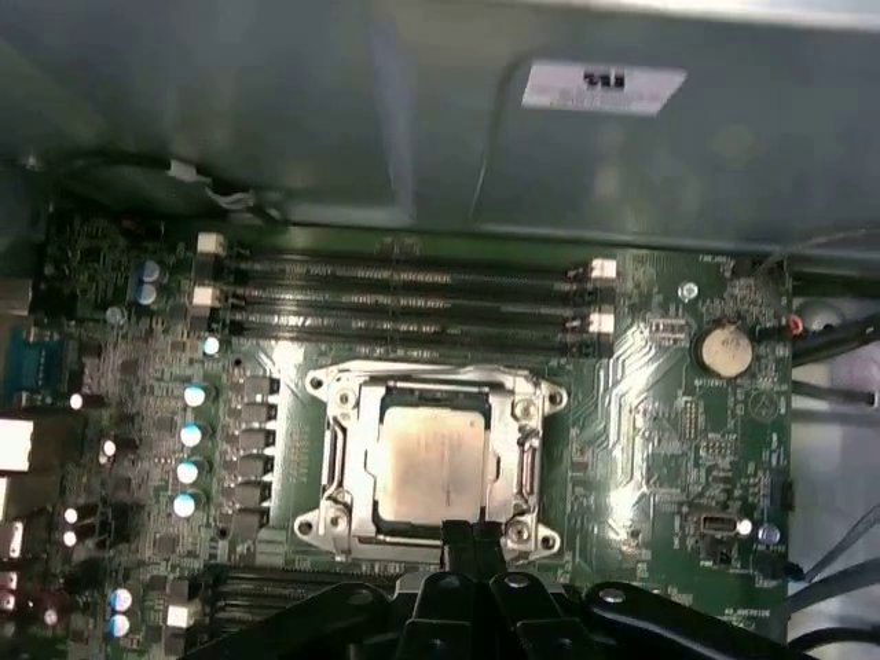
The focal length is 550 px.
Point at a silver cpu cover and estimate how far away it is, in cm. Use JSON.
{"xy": [432, 443], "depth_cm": 20.5}
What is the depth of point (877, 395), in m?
0.23
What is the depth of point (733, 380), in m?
0.22
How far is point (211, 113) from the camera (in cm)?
13.6
